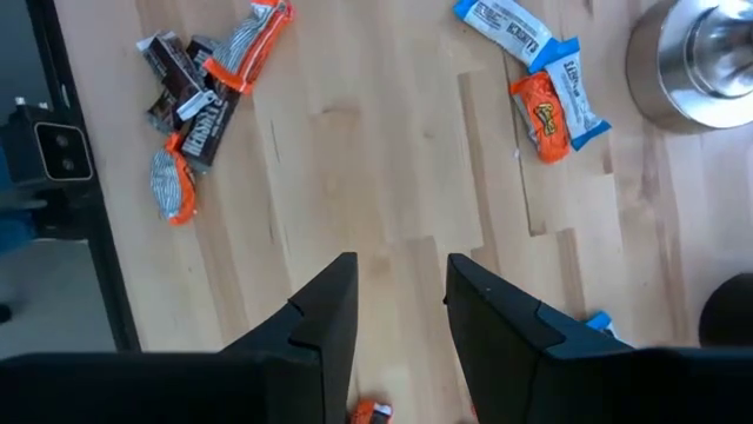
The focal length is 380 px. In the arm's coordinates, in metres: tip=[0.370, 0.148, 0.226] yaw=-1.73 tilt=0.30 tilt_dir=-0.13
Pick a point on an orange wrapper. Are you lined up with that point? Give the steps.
Orange wrapper: pixel (534, 93)
Spot straight below the gripper: (388, 214)
Gap right in the image ≈ 0.122 m
Gap up in the image ≈ 0.103 m
Image right, in the arm's axes = (cos(yaw), sin(yaw)) = (cos(-1.73), sin(-1.73)) = (-0.159, -0.987)
Image up, in the arm's axes = (-sin(yaw), cos(yaw)) = (0.987, -0.159)
Move = gap right × image right + gap up × image up = 0.122 × (-0.159, -0.987) + 0.103 × (0.987, -0.159) = (0.082, -0.137) m
Goal = tip + move = (0.370, 0.148) + (0.082, -0.137) = (0.452, 0.011) m
Length of the move = √(0.082² + (-0.137)²) = 0.160 m
Lined up (within 0.02 m)? 0.160 ≥ 0.02, so no
